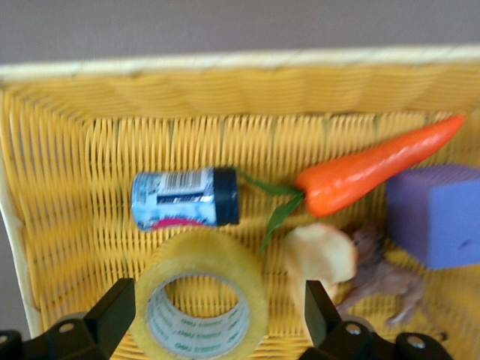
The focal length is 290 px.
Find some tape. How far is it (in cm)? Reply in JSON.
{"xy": [166, 333], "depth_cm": 25.0}
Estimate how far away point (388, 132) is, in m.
0.246
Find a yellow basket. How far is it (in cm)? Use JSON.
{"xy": [84, 125], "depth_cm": 23.9}
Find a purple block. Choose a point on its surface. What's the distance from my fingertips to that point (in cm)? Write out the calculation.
Where the fingertips would meet: at (222, 286), depth: about 16.4 cm
Purple block: at (432, 202), depth: about 20.0 cm
Ahead = object depth - fingertip depth = 20.0 - 16.4 = 3.6 cm
Right of the fingertips: about 14.3 cm
Down from the fingertips: about -4.5 cm
Straight-line distance = sqrt(ahead^2 + right^2 + down^2) = sqrt(3.6^2 + 14.3^2 + (-4.5)^2) = 15.4 cm
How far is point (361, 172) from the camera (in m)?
0.223
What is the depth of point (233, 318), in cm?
26.8
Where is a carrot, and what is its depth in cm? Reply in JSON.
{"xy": [331, 185], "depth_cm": 22.2}
